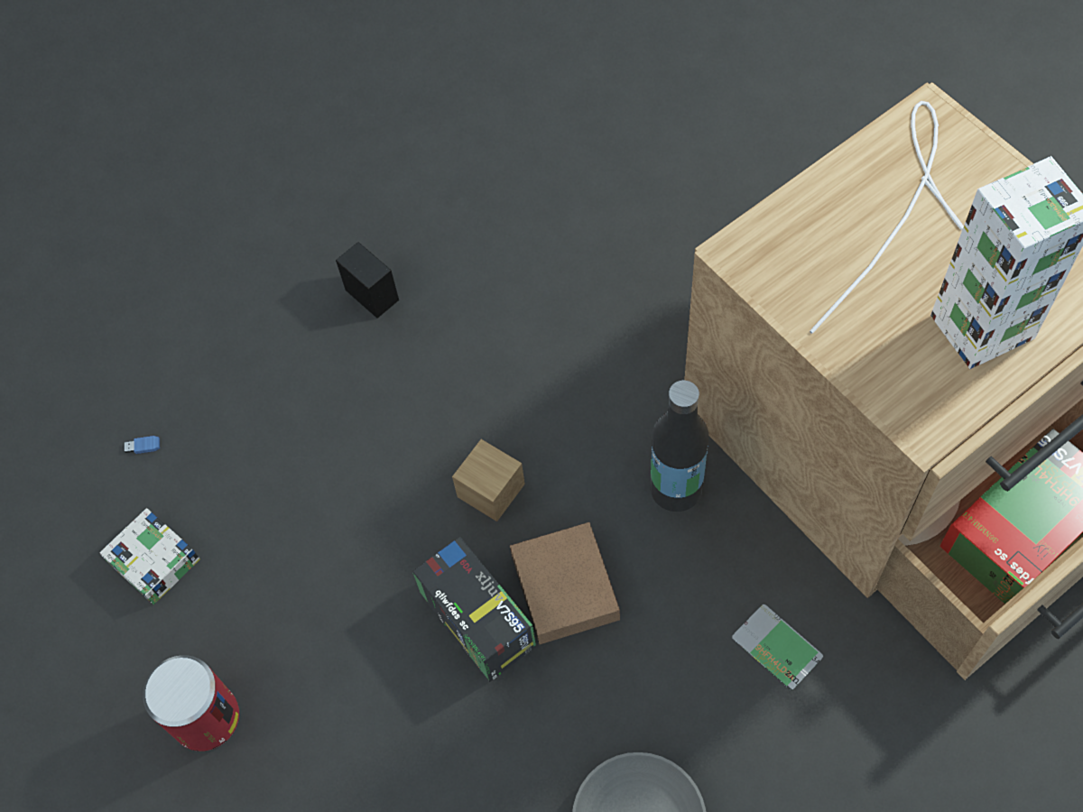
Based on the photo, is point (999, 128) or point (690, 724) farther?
point (999, 128)

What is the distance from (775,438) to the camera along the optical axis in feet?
4.861

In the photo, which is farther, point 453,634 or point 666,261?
point 666,261

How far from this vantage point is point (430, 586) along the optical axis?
58.76 inches

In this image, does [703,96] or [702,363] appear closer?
[702,363]

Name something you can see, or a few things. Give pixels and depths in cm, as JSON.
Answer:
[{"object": "bottle", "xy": [679, 451], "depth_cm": 146.9}, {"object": "card", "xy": [777, 647], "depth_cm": 151.8}]

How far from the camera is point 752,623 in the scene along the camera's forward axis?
1.531 meters

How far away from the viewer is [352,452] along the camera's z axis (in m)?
1.656

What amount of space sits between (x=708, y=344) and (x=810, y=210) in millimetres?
182

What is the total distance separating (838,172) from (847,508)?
342 mm

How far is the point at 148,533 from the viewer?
1585mm

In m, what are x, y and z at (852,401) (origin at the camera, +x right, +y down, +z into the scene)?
(0.286, -0.004, 1.285)

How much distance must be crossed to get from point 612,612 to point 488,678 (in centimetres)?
15.2

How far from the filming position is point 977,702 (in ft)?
4.853

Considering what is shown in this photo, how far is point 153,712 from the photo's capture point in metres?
1.407

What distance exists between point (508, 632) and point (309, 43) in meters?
0.942

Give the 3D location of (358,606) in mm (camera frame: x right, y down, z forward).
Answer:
(-205, 225, 1565)

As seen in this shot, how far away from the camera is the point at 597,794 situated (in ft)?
4.737
